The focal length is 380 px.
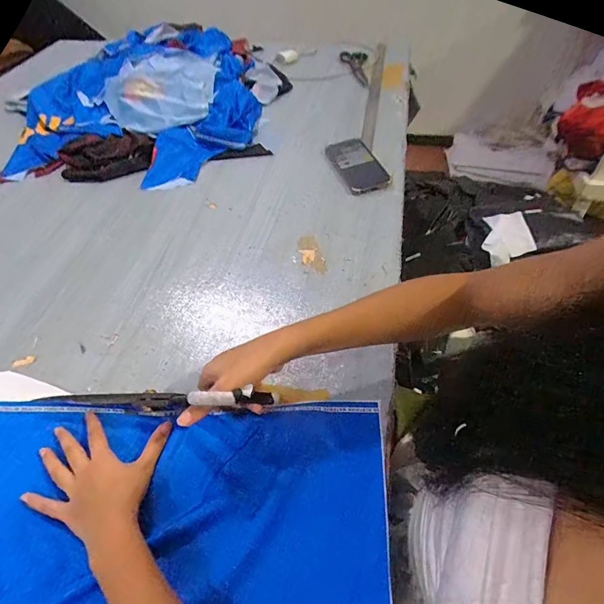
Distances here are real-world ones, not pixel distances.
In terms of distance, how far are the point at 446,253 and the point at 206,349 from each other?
0.800 meters

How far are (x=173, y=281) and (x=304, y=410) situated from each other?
0.310 m

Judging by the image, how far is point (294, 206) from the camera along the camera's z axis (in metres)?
0.701

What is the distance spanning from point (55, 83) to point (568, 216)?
1.369 m

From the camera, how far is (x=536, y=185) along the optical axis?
5.384 ft

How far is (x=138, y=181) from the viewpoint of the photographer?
31.47 inches

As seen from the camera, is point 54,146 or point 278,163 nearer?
point 278,163

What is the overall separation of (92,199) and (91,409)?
0.468 metres

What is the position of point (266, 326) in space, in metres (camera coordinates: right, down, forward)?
(-0.051, 0.035, 0.544)

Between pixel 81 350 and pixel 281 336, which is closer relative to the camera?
pixel 281 336

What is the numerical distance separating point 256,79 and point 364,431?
0.983m

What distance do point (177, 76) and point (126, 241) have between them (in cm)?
50.2

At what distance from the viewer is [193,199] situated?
754mm

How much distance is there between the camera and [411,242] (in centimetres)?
110.9

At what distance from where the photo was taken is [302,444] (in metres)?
0.431

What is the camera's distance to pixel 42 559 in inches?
14.44

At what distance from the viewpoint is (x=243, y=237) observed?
66.0cm

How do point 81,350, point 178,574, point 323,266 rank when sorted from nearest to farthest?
point 178,574, point 81,350, point 323,266

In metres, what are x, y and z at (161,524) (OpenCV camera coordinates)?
(-0.138, 0.218, 0.376)

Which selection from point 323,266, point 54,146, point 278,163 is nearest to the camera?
point 323,266

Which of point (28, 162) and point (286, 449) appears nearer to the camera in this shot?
point (286, 449)

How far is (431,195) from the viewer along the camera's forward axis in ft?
3.950

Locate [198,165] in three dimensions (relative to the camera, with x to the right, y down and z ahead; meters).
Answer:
(-0.222, -0.292, 0.818)
